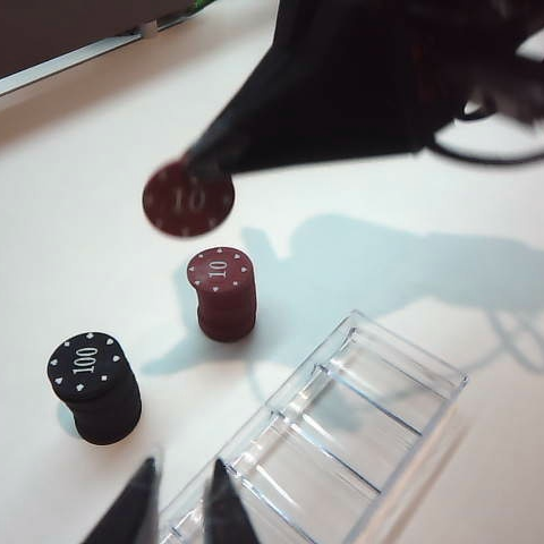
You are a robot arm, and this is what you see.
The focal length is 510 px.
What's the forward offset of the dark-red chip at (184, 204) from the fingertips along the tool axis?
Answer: 13.3 cm
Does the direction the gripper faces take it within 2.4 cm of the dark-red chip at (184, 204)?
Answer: yes
